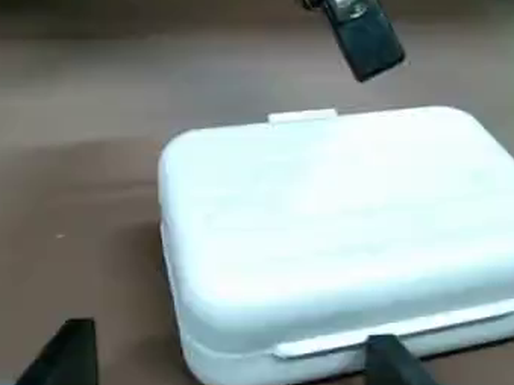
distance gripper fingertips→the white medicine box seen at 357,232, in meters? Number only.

0.043

